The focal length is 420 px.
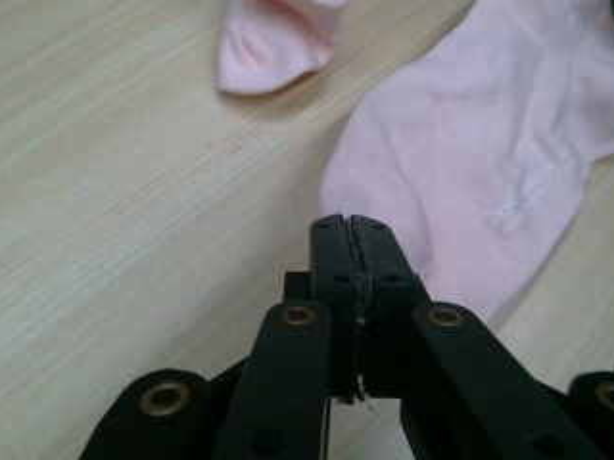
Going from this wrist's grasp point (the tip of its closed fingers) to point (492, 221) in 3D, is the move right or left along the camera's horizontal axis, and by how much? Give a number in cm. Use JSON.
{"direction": "right", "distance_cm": 4.8}

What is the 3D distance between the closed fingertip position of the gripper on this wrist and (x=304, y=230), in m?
0.035

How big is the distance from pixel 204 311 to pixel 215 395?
0.069 metres

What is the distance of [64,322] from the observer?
0.127m

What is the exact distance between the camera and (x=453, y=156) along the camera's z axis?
0.450ft

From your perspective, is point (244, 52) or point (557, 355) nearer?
point (557, 355)

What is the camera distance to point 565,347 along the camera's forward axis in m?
0.140

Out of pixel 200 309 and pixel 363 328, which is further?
pixel 200 309

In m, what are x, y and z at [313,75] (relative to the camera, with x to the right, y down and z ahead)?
(0.003, -0.063, 0.170)

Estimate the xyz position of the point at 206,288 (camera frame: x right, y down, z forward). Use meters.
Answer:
(-0.033, 0.019, 0.135)

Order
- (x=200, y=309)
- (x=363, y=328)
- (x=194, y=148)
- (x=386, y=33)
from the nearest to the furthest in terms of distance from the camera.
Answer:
(x=363, y=328) < (x=200, y=309) < (x=194, y=148) < (x=386, y=33)

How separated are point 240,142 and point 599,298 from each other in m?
0.143

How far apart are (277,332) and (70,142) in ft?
0.403

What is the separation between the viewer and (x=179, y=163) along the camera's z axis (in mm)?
150

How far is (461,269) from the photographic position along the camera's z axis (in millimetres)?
123

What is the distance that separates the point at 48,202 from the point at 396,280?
121 millimetres

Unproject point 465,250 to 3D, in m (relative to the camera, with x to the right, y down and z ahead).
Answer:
(0.048, 0.006, 0.125)

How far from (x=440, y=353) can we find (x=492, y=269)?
7.3 cm

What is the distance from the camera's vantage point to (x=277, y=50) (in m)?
0.161

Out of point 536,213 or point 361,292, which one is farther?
point 536,213

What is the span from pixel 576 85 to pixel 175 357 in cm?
18.4

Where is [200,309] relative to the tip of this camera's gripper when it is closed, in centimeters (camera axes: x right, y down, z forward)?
(-4.4, 1.8, 1.9)

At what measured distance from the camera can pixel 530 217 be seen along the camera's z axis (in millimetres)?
137

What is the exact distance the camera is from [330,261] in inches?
3.39

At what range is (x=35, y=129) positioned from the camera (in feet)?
0.486

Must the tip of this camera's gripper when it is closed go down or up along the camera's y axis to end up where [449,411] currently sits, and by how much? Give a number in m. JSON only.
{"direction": "down", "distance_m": 0.018}

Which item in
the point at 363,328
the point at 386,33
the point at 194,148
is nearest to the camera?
the point at 363,328
